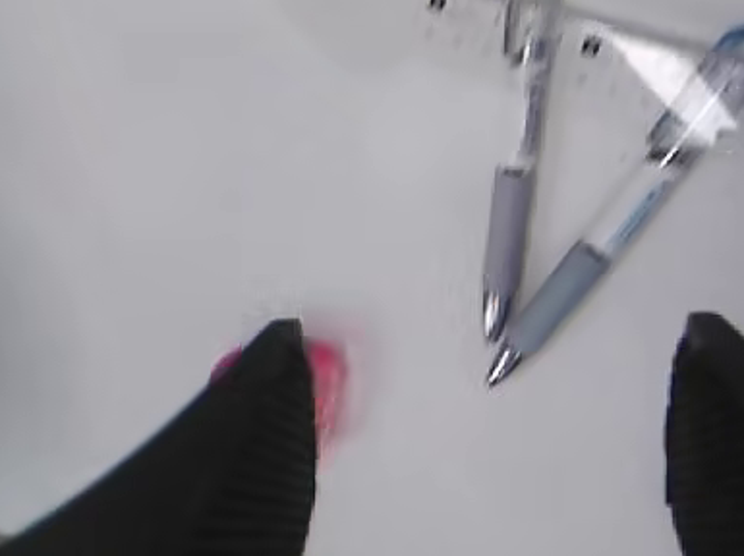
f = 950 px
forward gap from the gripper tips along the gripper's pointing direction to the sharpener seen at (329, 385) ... 14.7 cm
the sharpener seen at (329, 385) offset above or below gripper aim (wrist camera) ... down by 12.2 cm
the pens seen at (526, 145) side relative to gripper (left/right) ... right
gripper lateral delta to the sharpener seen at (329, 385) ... left by 4.7 cm
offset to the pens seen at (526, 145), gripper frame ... right by 1.5 cm, then down by 4.4 cm, then forward by 15.8 cm
